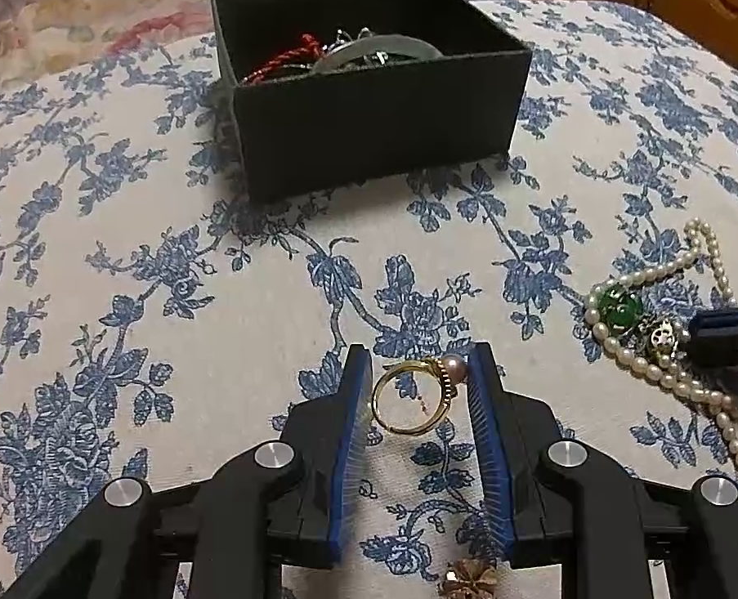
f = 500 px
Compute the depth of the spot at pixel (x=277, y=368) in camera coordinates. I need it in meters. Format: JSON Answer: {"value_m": 0.164}
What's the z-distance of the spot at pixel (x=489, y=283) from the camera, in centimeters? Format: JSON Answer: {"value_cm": 18.6}
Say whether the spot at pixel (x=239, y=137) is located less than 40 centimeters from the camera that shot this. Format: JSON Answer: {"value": true}
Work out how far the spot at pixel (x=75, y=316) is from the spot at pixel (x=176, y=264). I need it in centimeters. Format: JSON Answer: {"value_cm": 4.7}
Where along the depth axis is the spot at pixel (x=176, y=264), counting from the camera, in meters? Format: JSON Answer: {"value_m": 0.189}
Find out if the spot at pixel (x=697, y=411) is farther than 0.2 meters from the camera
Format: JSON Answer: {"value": false}
